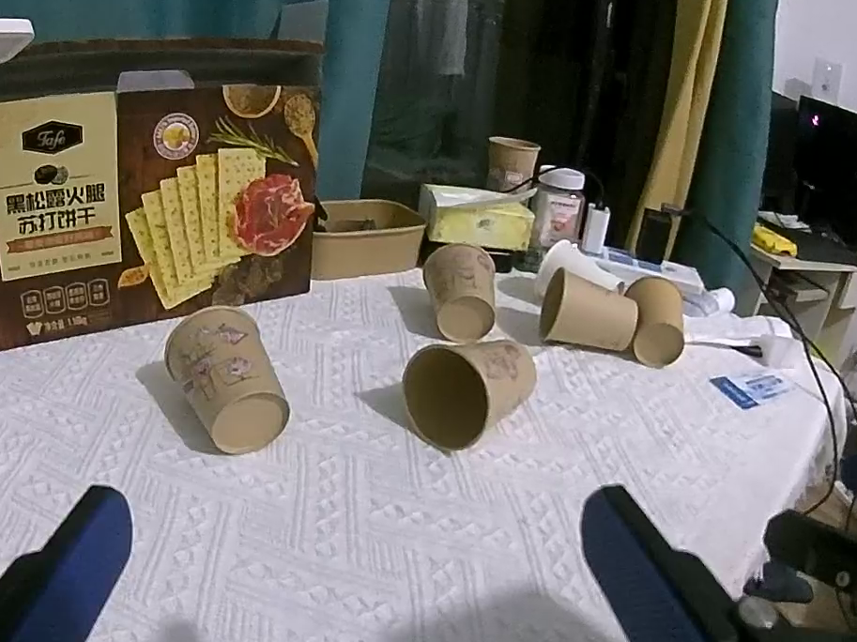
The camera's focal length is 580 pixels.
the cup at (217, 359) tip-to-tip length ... 0.102 metres.
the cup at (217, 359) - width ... 0.058 metres.
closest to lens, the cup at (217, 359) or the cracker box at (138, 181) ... The cup.
